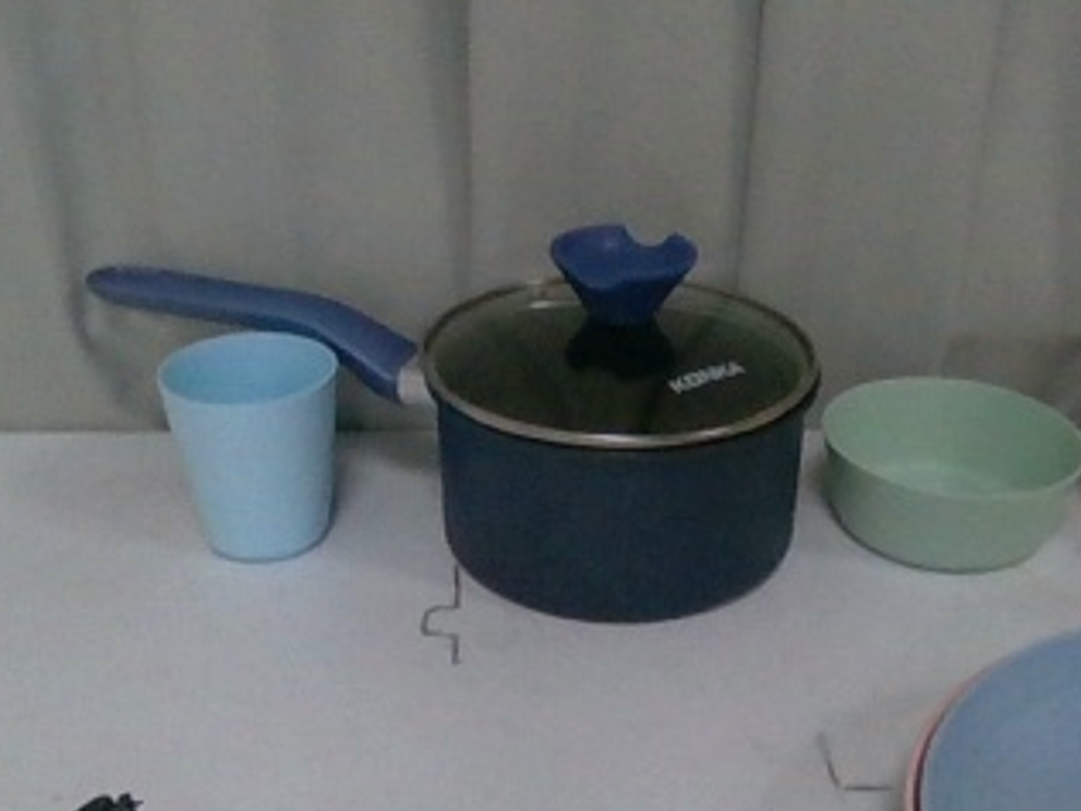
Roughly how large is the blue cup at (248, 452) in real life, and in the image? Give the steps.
Physical size ≈ 10.1 cm
Opposite edges: (248, 333), (248, 559)
Size in the image = 559 - 333 = 226 px
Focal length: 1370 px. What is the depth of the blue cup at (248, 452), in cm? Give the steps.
Depth = focal length · physical size / size in the image = 1370 · 10.1 / 226 = 61.2 cm
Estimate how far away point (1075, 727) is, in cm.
47.7
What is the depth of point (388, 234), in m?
0.633
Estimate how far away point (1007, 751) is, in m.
0.461
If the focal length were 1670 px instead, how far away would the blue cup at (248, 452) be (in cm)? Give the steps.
Depth = focal length · physical size / size in the image = 1670 · 10.1 / 226 = 74.6 cm
